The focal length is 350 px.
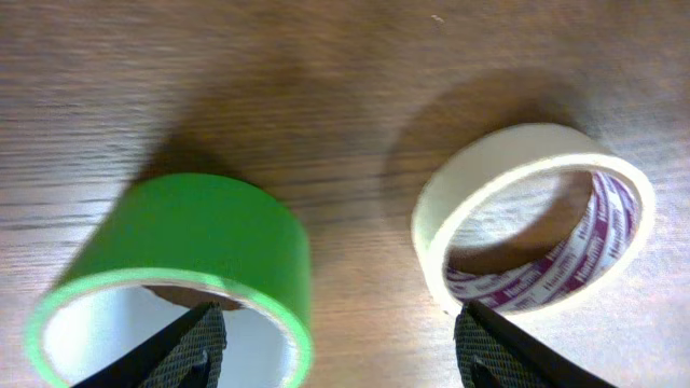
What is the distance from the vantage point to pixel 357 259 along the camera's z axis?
6.68 inches

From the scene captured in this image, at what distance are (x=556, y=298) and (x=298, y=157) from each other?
0.135 metres

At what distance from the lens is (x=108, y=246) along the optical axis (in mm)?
104

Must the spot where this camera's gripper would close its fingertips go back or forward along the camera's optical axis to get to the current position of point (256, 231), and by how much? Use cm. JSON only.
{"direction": "forward", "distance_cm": 2.7}

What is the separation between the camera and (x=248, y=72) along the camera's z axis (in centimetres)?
11.8

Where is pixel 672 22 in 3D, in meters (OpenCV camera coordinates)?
(0.114, -0.060, 0.121)

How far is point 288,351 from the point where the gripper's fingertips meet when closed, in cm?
4.7

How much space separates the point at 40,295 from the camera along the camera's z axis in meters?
0.166

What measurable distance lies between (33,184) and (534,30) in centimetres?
19.3

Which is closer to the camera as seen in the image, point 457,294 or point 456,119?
point 456,119

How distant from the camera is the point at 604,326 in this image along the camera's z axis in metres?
0.222

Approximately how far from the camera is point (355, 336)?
205 millimetres

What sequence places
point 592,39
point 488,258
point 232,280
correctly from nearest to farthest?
1. point 232,280
2. point 592,39
3. point 488,258

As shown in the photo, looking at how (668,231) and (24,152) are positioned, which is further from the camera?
(668,231)

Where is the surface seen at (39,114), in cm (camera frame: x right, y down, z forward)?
(-10.6, -2.8, 12.0)

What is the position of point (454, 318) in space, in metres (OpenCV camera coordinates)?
(0.063, 0.072, 0.203)

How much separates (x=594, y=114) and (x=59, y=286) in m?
0.192

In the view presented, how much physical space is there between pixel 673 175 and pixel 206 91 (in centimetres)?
20.2

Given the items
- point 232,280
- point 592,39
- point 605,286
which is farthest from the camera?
point 605,286

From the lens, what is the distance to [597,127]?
141mm

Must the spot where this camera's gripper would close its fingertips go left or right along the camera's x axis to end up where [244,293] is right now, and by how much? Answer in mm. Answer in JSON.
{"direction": "left", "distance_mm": 29}

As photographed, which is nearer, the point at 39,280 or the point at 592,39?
the point at 592,39

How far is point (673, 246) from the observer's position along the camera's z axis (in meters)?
0.184

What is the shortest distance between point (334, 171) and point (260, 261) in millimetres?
48

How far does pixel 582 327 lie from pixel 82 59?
0.289 metres

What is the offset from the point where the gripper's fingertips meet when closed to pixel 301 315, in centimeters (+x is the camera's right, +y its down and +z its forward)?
(-1.4, 0.6, 2.1)

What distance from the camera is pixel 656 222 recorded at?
17.3 centimetres
